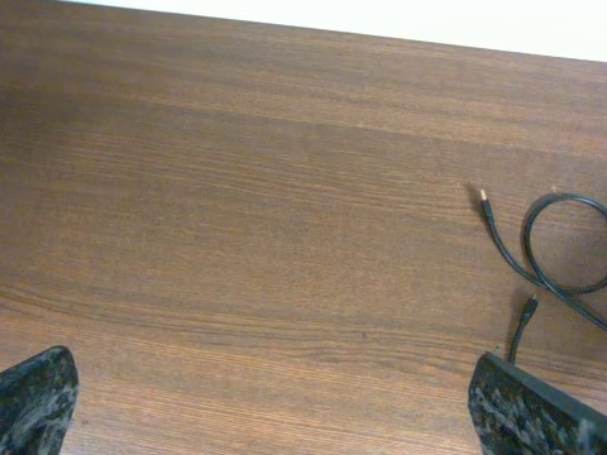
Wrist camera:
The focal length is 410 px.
- In this picture, how far from the camera is the point at (101, 315)? Tell me briefly.
- Approximately 16.4 inches.
- So how far away from us is the point at (111, 188) in this picture? Tell me briefly.
- Somewhere near 18.3 inches.
- what's the real distance the point at (268, 254) to the point at (490, 403)
Tell me briefly.
- It's about 14.4 inches.
- How much farther than the point at (36, 400) is the point at (268, 254) from the camera? Tell me briefly.
- By about 14.7 inches.
- How far is the point at (335, 255) away from the point at (101, 315)? Tell me briefly.
- 10.1 inches
- Looking at this photo, what's the depth of the point at (490, 403)? Tell me briefly.
- 3.6 inches, roughly.
